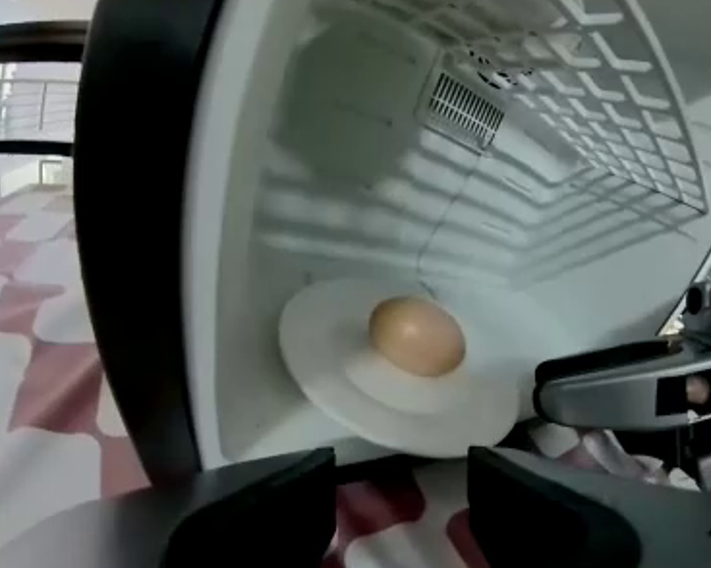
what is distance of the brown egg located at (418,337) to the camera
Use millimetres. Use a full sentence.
The estimated depth of the brown egg located at (418,337) from the camera is 145 millimetres.

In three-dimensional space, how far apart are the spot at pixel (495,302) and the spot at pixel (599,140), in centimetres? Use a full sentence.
The actual distance between the spot at pixel (495,302) and the spot at pixel (599,140) is close to 20.3 centimetres.

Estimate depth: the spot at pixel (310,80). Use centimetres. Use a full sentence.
The range from the camera to the spot at pixel (310,80) is 20.8 centimetres.

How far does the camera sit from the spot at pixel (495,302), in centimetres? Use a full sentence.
Relative to the camera, the spot at pixel (495,302) sits at a depth of 31.5 centimetres.

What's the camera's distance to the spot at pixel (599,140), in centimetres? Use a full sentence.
The camera is separated from the spot at pixel (599,140) by 19.3 centimetres.

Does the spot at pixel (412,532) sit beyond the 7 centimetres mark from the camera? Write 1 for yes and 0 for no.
1

